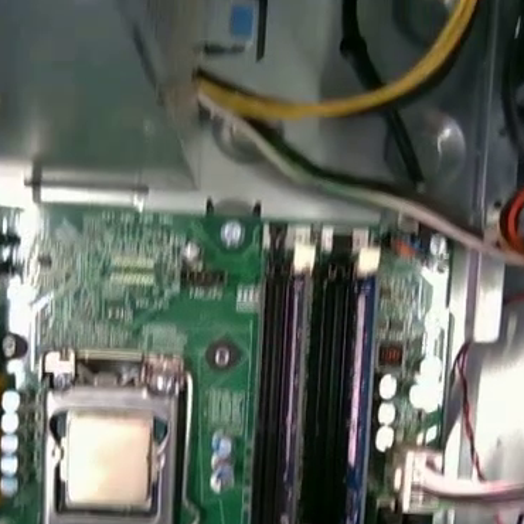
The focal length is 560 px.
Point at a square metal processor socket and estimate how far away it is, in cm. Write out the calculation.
Location: (109, 460)
Opposite edges: (106, 412), (106, 509)
Apparent size = 509 - 412 = 97 px
True size ≈ 3.5 cm
Depth = focal length * true size / apparent size = 560 * 3.5 / 97 = 20.2 cm
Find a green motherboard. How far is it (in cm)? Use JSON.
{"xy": [145, 275], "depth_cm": 19.8}
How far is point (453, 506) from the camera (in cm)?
17.2
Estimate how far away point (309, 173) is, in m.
0.191
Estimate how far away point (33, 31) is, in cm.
8.3
